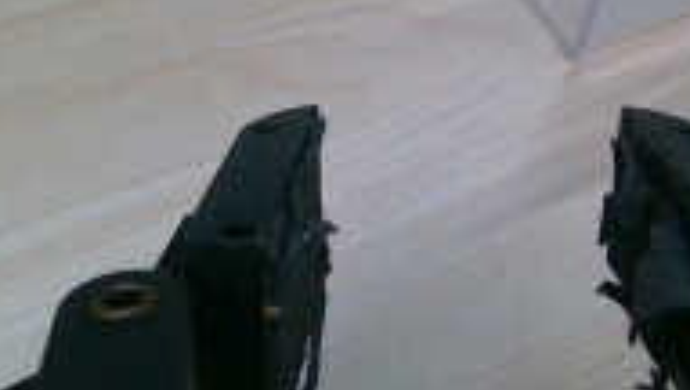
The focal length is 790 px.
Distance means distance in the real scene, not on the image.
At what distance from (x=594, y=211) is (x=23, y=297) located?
0.393ft

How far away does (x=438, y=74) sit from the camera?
0.187 metres

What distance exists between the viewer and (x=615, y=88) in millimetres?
182

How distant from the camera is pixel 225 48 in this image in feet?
0.635

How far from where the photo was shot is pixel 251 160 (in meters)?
0.093

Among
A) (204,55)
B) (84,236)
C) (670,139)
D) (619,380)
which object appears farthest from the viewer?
(204,55)

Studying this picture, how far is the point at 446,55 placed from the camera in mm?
189

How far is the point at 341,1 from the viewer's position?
0.653 ft

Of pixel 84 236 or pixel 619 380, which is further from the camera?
pixel 84 236

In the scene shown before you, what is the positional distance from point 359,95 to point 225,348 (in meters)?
0.113

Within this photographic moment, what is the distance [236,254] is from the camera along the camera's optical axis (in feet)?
0.250

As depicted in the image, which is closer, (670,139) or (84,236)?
(670,139)

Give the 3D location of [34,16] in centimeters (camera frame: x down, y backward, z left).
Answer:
(-4.6, -20.1, 7.8)

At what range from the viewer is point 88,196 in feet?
0.576

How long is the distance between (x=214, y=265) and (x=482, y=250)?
0.318 ft

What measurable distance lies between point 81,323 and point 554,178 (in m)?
0.123

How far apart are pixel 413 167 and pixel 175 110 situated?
5.7cm

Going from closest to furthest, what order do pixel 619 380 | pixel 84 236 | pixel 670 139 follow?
1. pixel 670 139
2. pixel 619 380
3. pixel 84 236

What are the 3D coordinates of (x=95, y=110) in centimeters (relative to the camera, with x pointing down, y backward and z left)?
(-2.0, -18.6, 5.8)

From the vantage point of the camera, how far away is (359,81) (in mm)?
187

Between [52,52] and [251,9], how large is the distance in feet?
0.162

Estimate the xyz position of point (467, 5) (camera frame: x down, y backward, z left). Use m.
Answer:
(-0.049, -0.196, -0.032)

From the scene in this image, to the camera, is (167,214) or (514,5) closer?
(167,214)
